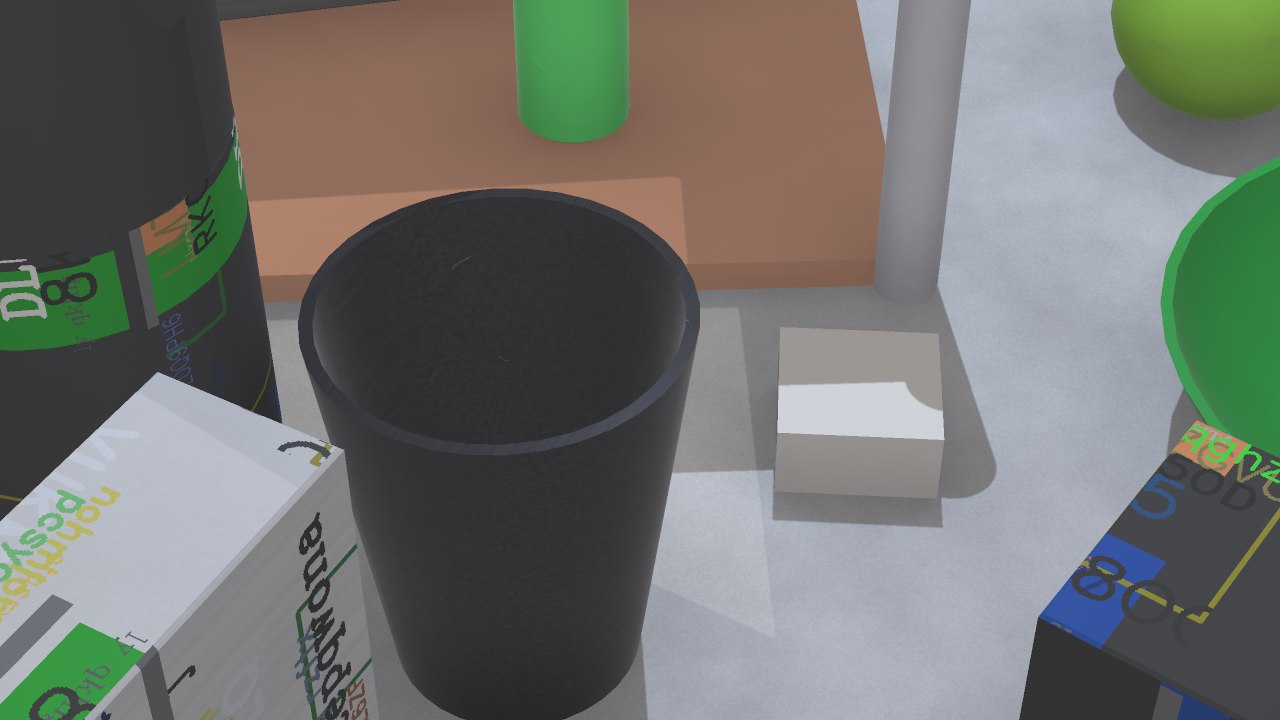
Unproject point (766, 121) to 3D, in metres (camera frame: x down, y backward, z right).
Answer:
(-0.071, -0.658, 0.038)

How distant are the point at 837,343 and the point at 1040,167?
0.123 meters

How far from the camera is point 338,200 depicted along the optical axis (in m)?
0.630

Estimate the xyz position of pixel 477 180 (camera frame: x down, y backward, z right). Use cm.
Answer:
(-5.2, -63.7, -4.7)

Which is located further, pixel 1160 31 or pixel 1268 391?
pixel 1160 31

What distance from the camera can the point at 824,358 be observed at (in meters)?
0.565

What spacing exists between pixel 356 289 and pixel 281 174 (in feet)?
0.562

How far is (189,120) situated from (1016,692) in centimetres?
23.5

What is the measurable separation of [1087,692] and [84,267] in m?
0.208

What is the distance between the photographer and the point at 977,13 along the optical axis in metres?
0.716

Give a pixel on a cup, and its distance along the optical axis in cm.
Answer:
(506, 360), 51.1 cm

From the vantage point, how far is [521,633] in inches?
18.70

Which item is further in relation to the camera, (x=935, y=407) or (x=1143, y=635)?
(x=935, y=407)

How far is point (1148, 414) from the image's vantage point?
1.901 ft

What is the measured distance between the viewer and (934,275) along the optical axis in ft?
1.995

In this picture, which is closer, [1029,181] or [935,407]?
[935,407]

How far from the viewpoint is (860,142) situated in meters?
0.650

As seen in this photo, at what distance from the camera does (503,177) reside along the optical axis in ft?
2.093
